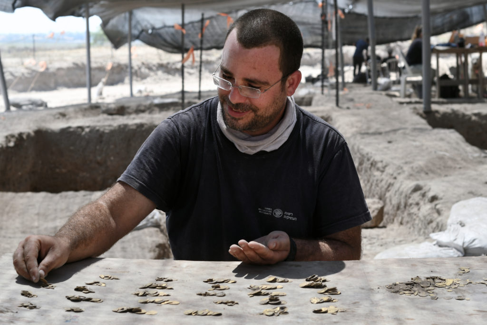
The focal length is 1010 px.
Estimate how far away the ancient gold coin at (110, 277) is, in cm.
192.5
